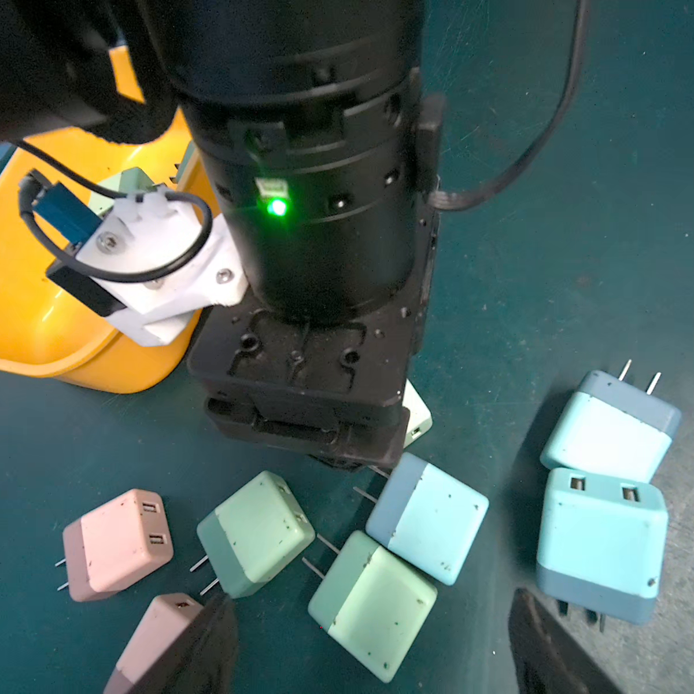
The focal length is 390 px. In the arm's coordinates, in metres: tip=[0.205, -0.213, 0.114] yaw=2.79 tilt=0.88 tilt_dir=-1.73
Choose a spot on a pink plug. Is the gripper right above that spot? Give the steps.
Pink plug: at (118, 544)
Going straight down, the gripper lands at: (413, 565)
Error right in the picture ≈ -0.150 m
Error up in the picture ≈ 0.008 m
Picture right, in the arm's axes = (cos(yaw), sin(yaw)) = (cos(2.79), sin(2.79)) = (-0.939, 0.344)
Picture up, in the arm's axes = (-sin(yaw), cos(yaw)) = (-0.344, -0.939)
Move = error right · picture right + error up · picture up = -0.150 · (-0.939, 0.344) + 0.008 · (-0.344, -0.939) = (0.138, -0.059) m
New position = tip + move = (0.205, -0.213) + (0.138, -0.059) = (0.343, -0.272) m
Distance to move = √(0.138² + (-0.059)²) = 0.150 m
Lined up (within 0.02 m)? 0.150 ≥ 0.02, so no
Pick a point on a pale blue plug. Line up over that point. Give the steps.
Pale blue plug: at (430, 520)
Going straight down, the gripper lands at: (413, 565)
Error right in the picture ≈ 0.009 m
Error up in the picture ≈ 0.017 m
Picture right, in the arm's axes = (cos(yaw), sin(yaw)) = (cos(2.79), sin(2.79)) = (-0.939, 0.344)
Picture up, in the arm's axes = (-sin(yaw), cos(yaw)) = (-0.344, -0.939)
Move = error right · picture right + error up · picture up = 0.009 · (-0.939, 0.344) + 0.017 · (-0.344, -0.939) = (-0.014, -0.013) m
New position = tip + move = (0.205, -0.213) + (-0.014, -0.013) = (0.191, -0.226) m
Distance to move = √((-0.014)² + (-0.013)²) = 0.019 m
Lined up already (within 0.02 m)? 0.019 < 0.02, so yes
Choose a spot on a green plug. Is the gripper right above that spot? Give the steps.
Green plug: at (256, 532)
Going straight down, the gripper lands at: (413, 565)
Error right in the picture ≈ -0.073 m
Error up in the picture ≈ 0.013 m
Picture right, in the arm's axes = (cos(yaw), sin(yaw)) = (cos(2.79), sin(2.79)) = (-0.939, 0.344)
Picture up, in the arm's axes = (-sin(yaw), cos(yaw)) = (-0.344, -0.939)
Move = error right · picture right + error up · picture up = -0.073 · (-0.939, 0.344) + 0.013 · (-0.344, -0.939) = (0.064, -0.037) m
New position = tip + move = (0.205, -0.213) + (0.064, -0.037) = (0.269, -0.250) m
Distance to move = √(0.064² + (-0.037)²) = 0.074 m
Lined up (within 0.02 m)? 0.074 ≥ 0.02, so no
